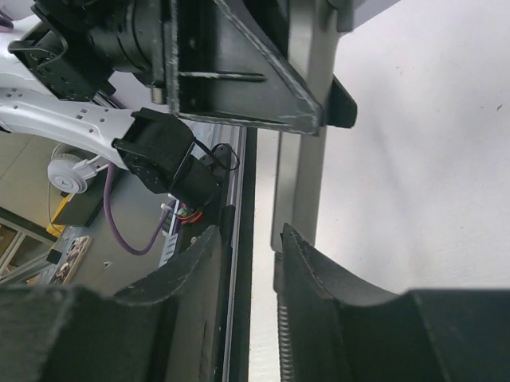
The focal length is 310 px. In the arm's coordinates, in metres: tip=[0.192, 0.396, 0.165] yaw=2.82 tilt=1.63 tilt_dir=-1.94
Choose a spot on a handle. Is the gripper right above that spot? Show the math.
Handle: at (303, 159)
Going straight down, the gripper lands at: (368, 329)
Gap right in the picture ≈ 0.030 m (as if seen from straight overhead; perspective puts the point's pixel left of the landing spot)
Gap up in the picture ≈ 0.033 m
Picture right, in the arm's axes = (cos(yaw), sin(yaw)) = (cos(2.82), sin(2.82)) = (-0.949, 0.316)
Picture up, in the arm's axes = (-sin(yaw), cos(yaw)) = (-0.316, -0.949)
Move = gap right × picture right + gap up × picture up = 0.030 × (-0.949, 0.316) + 0.033 × (-0.316, -0.949) = (-0.039, -0.022) m
Goal = tip + move = (0.192, 0.396) + (-0.039, -0.022) = (0.153, 0.374) m
Distance to move = √((-0.039)² + (-0.022)²) = 0.045 m
Lined up (within 0.02 m)? 0.045 ≥ 0.02, so no
